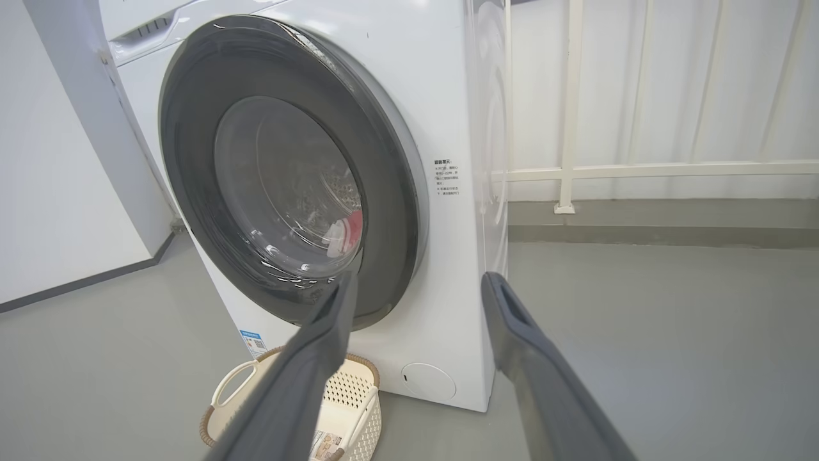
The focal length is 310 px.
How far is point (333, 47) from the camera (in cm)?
35.8
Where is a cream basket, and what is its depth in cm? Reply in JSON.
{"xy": [359, 376], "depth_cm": 57.4}
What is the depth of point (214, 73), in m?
0.40
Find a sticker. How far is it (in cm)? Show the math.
Position in the image: (448, 177)
Edges: (447, 159), (447, 195)
Span in pixels = 195 - 159 = 36 px
Real span ≈ 4.4 cm
Distance = focal length * real span / span in pixels = 310 * 4.4 / 36 = 37.9 cm
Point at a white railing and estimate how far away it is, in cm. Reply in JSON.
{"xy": [587, 173], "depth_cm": 101.2}
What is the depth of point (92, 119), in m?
1.23
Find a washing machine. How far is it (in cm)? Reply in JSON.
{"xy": [320, 104], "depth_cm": 36.5}
